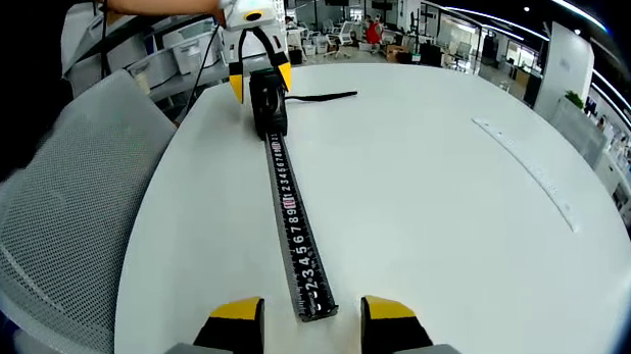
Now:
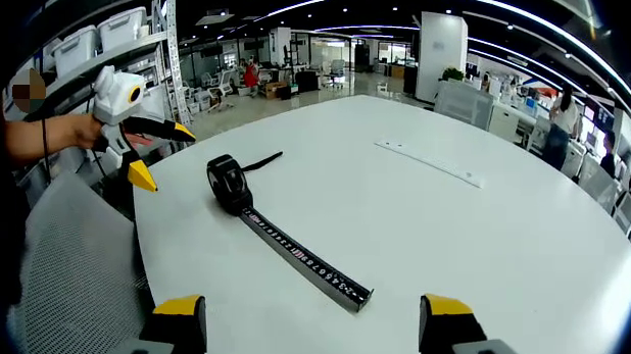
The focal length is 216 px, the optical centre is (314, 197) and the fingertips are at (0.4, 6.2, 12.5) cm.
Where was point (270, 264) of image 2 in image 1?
[256, 203]
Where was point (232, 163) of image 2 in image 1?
[274, 80]
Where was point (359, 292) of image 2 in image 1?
[322, 297]
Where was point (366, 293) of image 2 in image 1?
[328, 305]
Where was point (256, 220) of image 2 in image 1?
[275, 149]
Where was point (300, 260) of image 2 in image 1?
[284, 212]
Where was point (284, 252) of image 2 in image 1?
[275, 194]
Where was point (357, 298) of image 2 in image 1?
[312, 303]
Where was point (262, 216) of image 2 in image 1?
[285, 148]
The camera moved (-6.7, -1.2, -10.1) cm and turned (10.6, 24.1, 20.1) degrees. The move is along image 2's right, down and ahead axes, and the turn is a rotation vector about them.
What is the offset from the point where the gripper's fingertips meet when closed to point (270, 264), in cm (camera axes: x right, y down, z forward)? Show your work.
In image 1: (256, 203)
Lens distortion: small
Corrected for the turn = (256, 203) rotated by (-10.6, -24.1, -20.1) degrees = (152, 294)
Shift in x = 152 − 270 = -118 px
Pixels from centre = 152 − 314 = -162 px
Depth = (focal length × move right − pixels from centre × move ahead) ÷ shift = (216 × (-6.7) − (-162) × (-10.1)) ÷ (-118) = (-1447.2 − 1636.2) ÷ (-118) = -3083.4 ÷ (-118) = 26.1 cm
Right of the camera ≈ -5.7 cm
Down from the camera ≈ 8.6 cm
Offset = (right, down, depth) − fingertips = (-5.7, 8.6, 26.1) − (0.4, 6.2, 12.5) = (-6.1, 2.4, 13.6) cm
Between the fingers? no
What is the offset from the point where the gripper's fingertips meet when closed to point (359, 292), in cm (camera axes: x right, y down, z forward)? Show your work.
In image 1: (322, 297)
Lens distortion: small
Corrected for the turn = (322, 297) rotated by (-10.6, -24.1, -20.1) degrees = (273, 363)
Shift in x = 273 − 359 = -86 px
Pixels from centre = 273 − 314 = -41 px
Depth = (focal length × move right − pixels from centre × move ahead) ÷ shift = (216 × (-6.7) − (-41) × (-10.1)) ÷ (-86) = (-1447.2 − 414.1) ÷ (-86) = -1861.3 ÷ (-86) = 21.6 cm
Right of the camera ≈ 4.9 cm
Down from the camera ≈ 10.4 cm
Offset = (right, down, depth) − fingertips = (4.9, 10.4, 21.6) − (0.4, 6.2, 12.5) = (4.5, 4.2, 9.1) cm
Between the fingers? no
